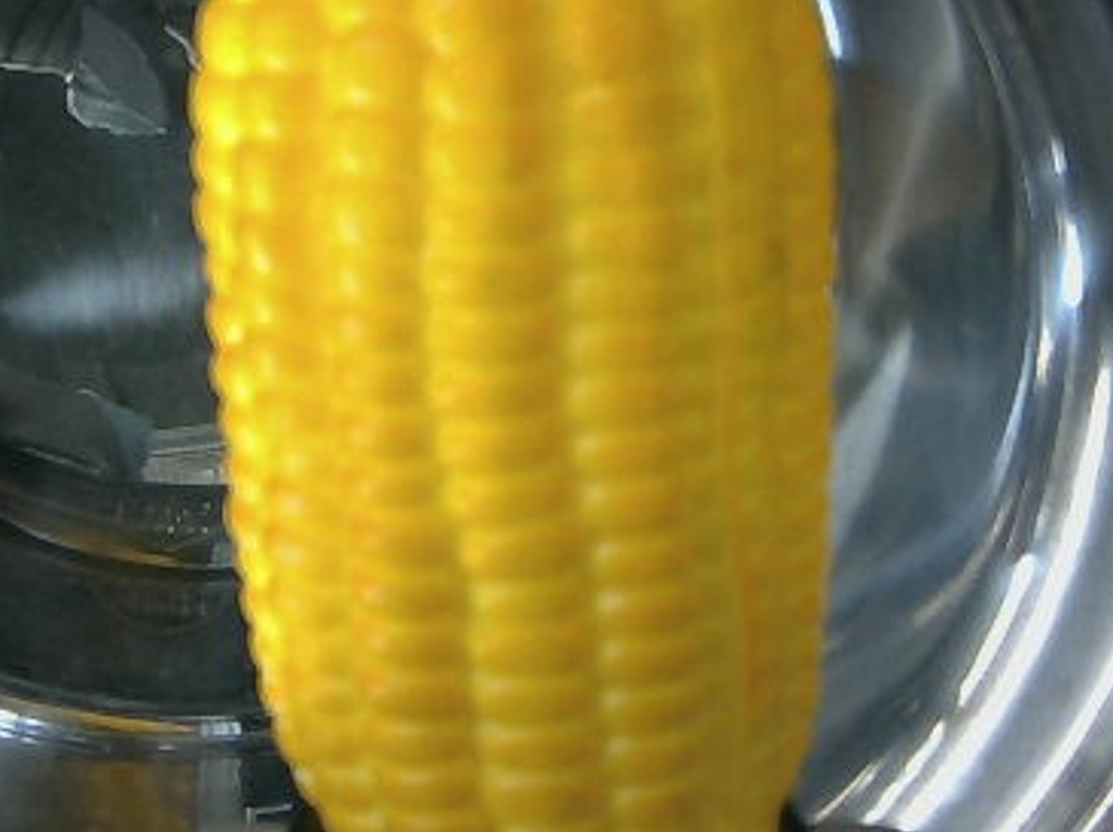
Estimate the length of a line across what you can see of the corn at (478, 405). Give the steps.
Physical size ~ 4.4 cm
Endpoints: (223, 410), (827, 399)
Size in the image = sqrt((827 - 223)**2 + (410 - 399)**2) = 604 px
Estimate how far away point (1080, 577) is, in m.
0.17
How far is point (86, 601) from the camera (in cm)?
25.5
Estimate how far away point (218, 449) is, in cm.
25.3
